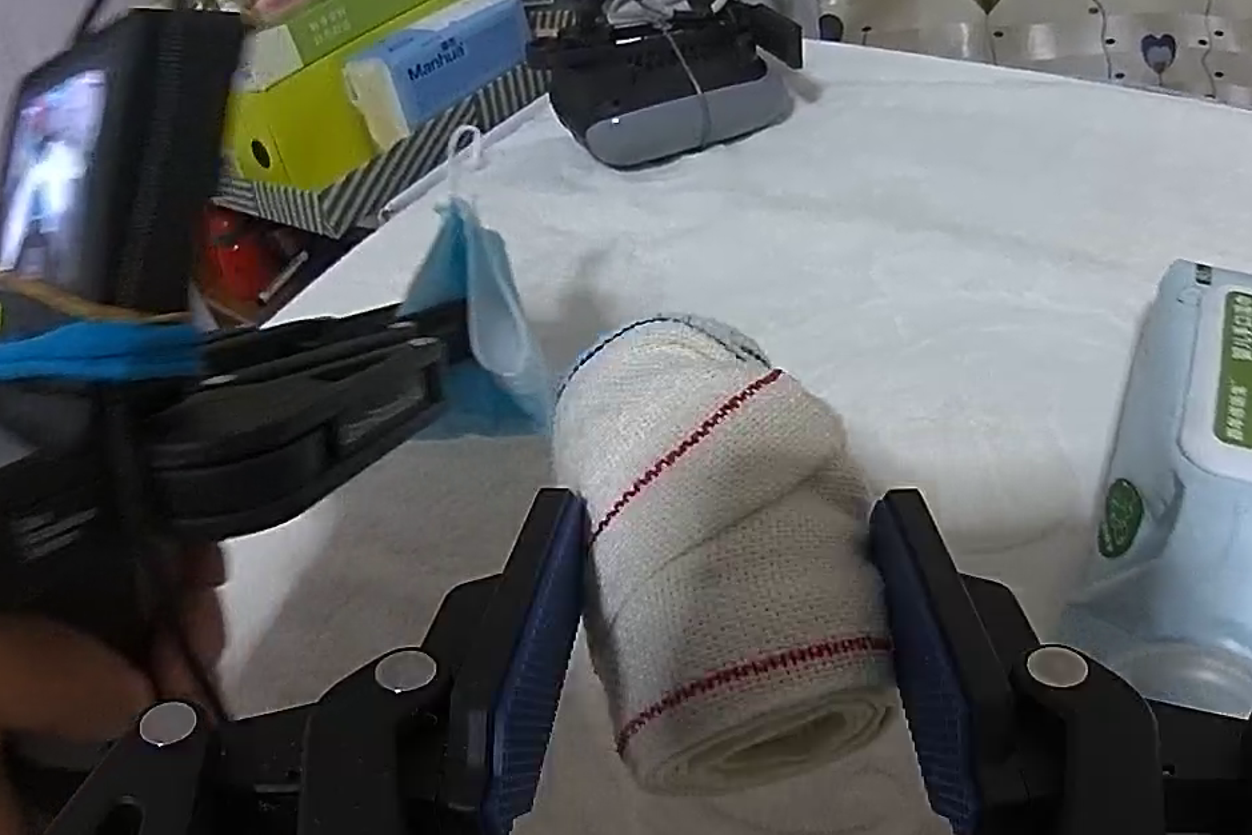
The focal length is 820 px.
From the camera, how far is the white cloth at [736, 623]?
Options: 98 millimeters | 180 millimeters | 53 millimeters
98 millimeters
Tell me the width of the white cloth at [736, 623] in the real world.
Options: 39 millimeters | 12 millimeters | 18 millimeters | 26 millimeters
39 millimeters
